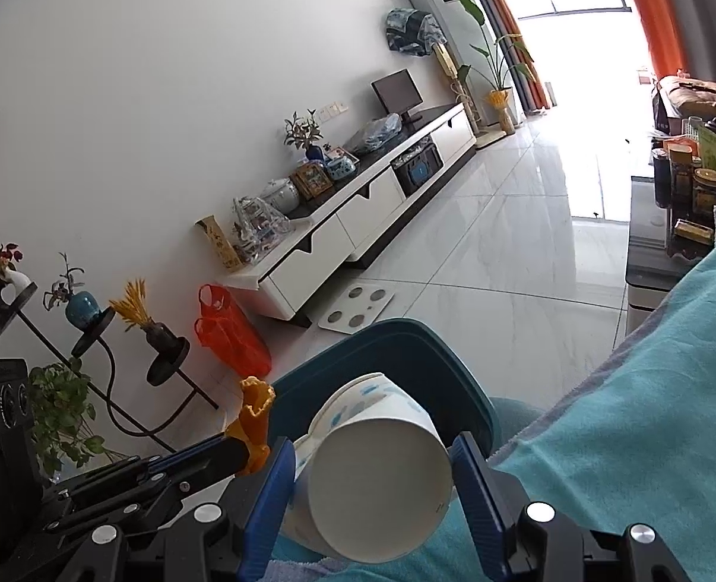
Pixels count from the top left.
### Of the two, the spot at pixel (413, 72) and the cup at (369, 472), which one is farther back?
That would be the spot at pixel (413, 72).

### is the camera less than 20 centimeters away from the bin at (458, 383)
no

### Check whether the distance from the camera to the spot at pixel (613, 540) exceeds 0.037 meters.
yes

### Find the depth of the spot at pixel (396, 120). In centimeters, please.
215.7 centimeters, roughly.

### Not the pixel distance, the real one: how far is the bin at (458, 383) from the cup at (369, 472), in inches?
approx 6.7 inches

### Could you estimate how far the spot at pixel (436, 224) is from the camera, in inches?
Roughly 73.3 inches.

